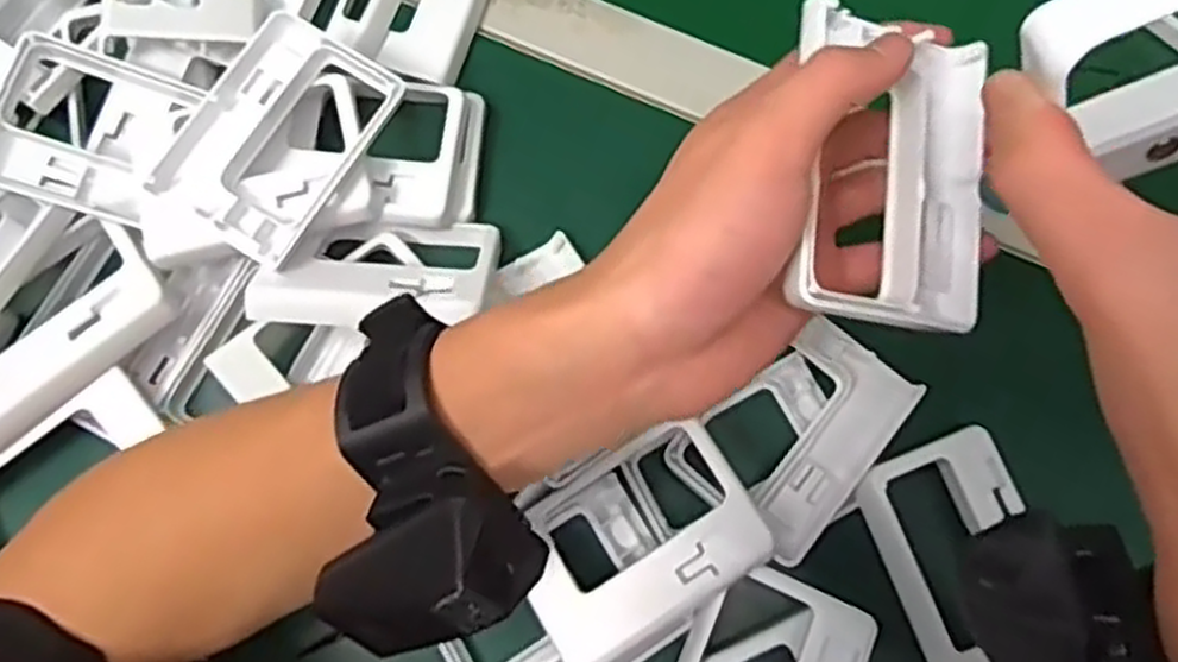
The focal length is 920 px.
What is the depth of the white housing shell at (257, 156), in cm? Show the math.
Opposite edges: (330, 39), (162, 267)
Real size ≈ 11.7 cm
Size in pixels = √((330 - 162)² + (267 - 39)²) = 283 px
Distance from the camera = focal length · real size / size in pixels = 920 · 11.7 / 283 = 38.0 cm
